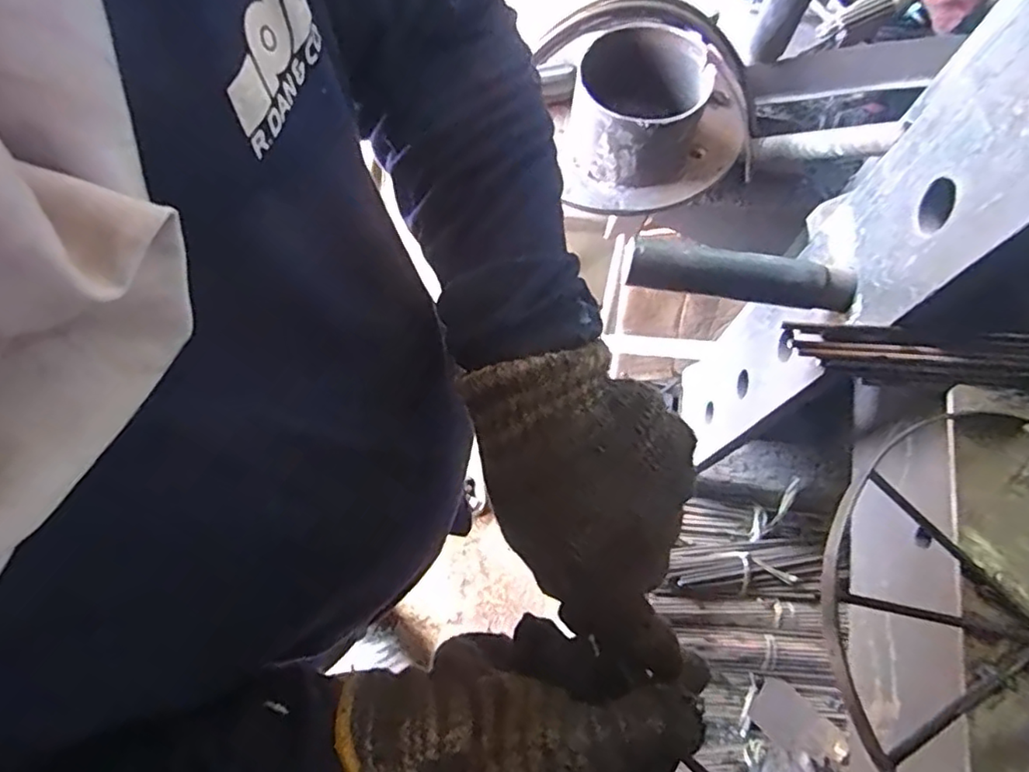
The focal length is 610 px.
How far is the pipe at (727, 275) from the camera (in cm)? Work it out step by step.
Edge pixels: (631, 259), (856, 290)
Real size ≈ 16.3 cm
Size in the image = √((856 - 631)² + (290 - 259)²) = 227 px
Distance = focal length · real size / size in the image = 610 · 16.3 / 227 = 43.8 cm
